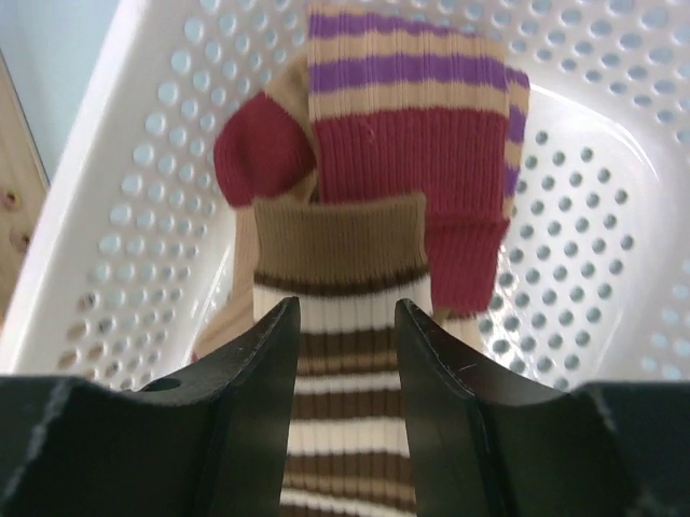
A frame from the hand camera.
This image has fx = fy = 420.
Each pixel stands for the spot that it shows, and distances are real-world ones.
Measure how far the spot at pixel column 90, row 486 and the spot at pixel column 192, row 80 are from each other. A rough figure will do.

15 centimetres

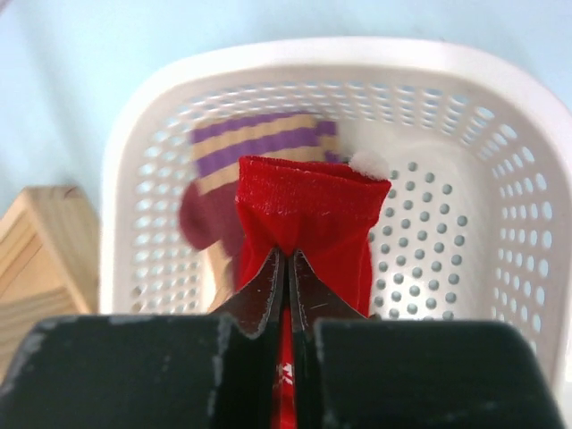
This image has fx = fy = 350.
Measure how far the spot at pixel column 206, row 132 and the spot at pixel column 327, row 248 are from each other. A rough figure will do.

11 centimetres

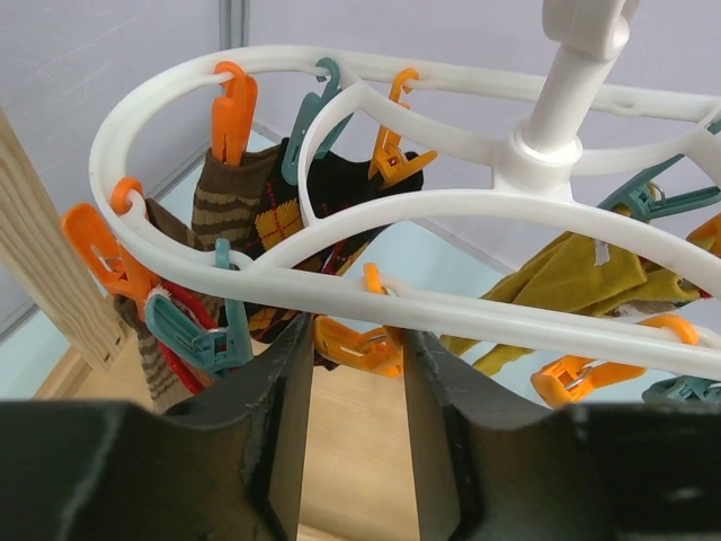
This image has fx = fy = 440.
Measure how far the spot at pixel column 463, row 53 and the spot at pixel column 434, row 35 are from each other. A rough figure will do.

4 centimetres

